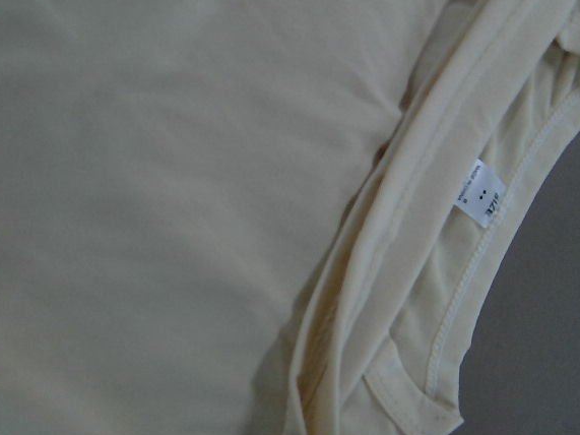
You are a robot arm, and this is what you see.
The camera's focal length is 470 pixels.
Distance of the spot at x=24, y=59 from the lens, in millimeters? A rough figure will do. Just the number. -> 129
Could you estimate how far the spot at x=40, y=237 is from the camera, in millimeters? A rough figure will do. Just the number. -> 135
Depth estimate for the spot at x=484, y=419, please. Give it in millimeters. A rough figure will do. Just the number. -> 203
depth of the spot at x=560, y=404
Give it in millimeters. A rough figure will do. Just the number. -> 220
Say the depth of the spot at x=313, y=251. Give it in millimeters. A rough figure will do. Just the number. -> 167
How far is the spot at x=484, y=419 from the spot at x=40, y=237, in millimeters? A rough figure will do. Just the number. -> 189
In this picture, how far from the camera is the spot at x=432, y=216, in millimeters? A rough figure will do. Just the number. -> 178
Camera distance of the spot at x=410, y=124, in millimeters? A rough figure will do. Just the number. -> 169
